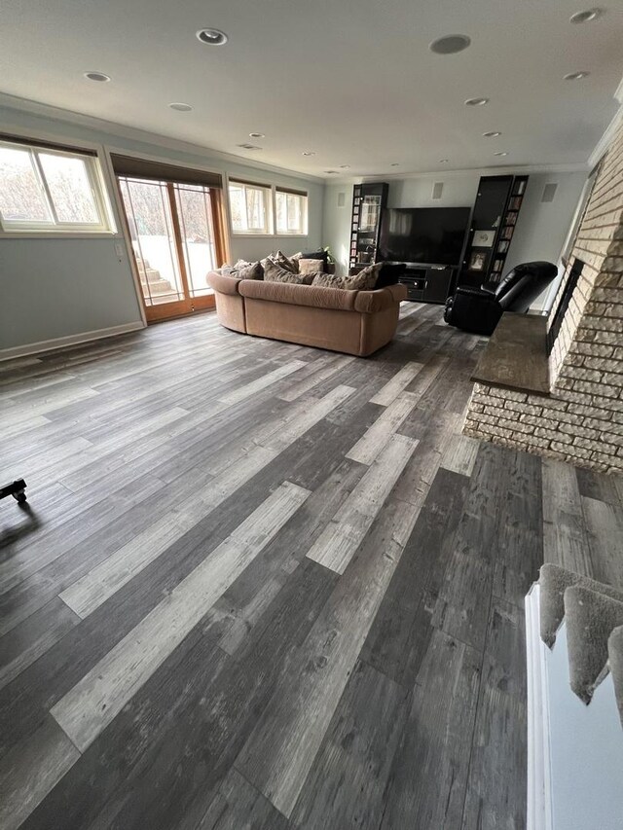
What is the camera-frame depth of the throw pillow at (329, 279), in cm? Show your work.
Edge pixels: (311, 282), (343, 286)
Actual span across the view: about 34.9 cm
Span in the image = sqrt((343 - 311)^2 + (286 - 282)^2) = 32 px
Focal length: about 340 px
Distance = focal length * actual span / span in the image = 340 * 34.9 / 32 = 370.8 cm
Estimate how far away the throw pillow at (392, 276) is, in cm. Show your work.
Edge pixels: (378, 271), (405, 271)
Actual span across the view: about 29.6 cm
Span in the image = 405 - 378 = 27 px
Distance = focal length * actual span / span in the image = 340 * 29.6 / 27 = 372.7 cm
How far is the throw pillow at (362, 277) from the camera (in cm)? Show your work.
Edge pixels: (348, 277), (378, 277)
Actual span across the view: about 32.2 cm
Span in the image = 378 - 348 = 30 px
Distance = focal length * actual span / span in the image = 340 * 32.2 / 30 = 364.9 cm
